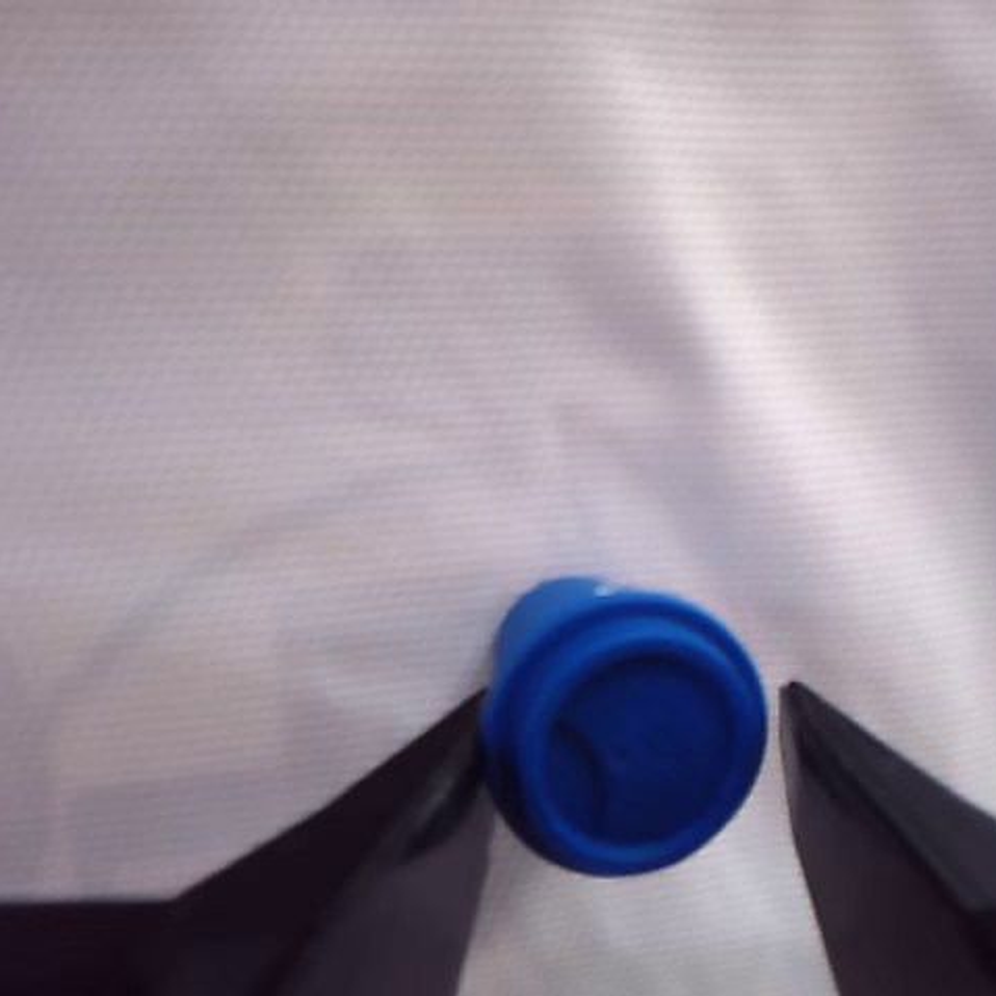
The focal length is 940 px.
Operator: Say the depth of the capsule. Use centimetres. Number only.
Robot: 11
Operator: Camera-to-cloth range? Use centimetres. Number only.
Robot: 15
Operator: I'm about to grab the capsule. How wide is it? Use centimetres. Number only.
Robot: 3
